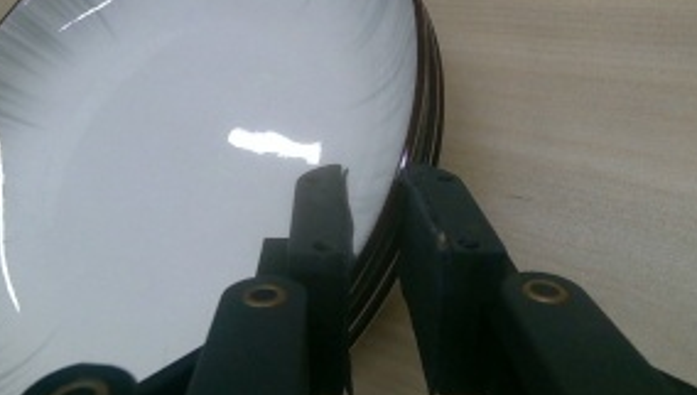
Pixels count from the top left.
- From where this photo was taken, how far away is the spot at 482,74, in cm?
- I'd estimate 16.8 cm.
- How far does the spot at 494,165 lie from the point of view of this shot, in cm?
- About 15.7 cm from the camera.
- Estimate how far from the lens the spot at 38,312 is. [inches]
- Roughly 6.8 in from the viewpoint.
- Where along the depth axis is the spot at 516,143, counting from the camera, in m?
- Looks like 0.156 m.
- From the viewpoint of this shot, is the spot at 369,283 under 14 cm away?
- yep
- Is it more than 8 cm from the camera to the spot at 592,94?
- yep
